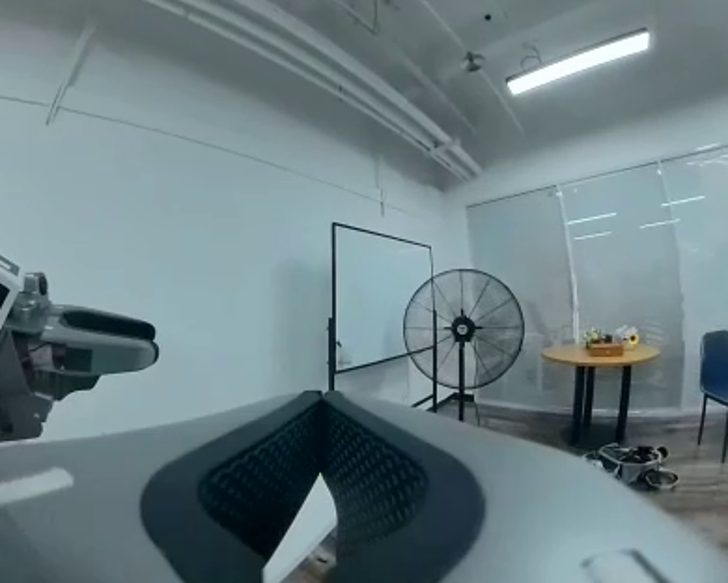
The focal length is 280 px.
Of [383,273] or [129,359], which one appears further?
[383,273]

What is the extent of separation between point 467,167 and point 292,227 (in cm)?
235.4

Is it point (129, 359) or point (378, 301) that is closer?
point (129, 359)

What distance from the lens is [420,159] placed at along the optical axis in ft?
10.38

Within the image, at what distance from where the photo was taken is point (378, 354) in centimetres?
186.1

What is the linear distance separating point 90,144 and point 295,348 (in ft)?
5.29

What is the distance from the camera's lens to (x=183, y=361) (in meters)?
1.23

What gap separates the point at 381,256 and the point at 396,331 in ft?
1.78

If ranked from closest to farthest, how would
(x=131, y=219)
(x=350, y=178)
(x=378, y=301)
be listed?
(x=131, y=219) < (x=378, y=301) < (x=350, y=178)

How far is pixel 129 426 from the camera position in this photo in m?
1.01

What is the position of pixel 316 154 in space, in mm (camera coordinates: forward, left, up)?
(1950, 347, 1035)

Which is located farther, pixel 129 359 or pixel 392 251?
pixel 392 251

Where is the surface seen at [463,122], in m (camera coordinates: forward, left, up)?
(2.796, -1.171, 1.865)

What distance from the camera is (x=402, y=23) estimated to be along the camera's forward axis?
6.288ft

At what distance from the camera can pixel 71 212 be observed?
33.10 inches

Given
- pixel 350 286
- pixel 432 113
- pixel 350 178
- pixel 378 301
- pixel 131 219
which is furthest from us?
pixel 432 113

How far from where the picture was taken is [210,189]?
135.1cm

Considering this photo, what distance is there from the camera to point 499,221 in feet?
9.88

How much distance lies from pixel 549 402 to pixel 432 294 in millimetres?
1962

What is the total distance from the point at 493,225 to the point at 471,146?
1.05m

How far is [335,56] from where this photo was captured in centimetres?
135.5

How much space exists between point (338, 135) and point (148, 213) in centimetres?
164.1

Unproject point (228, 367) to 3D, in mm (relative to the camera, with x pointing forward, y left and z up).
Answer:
(1408, 719, -423)
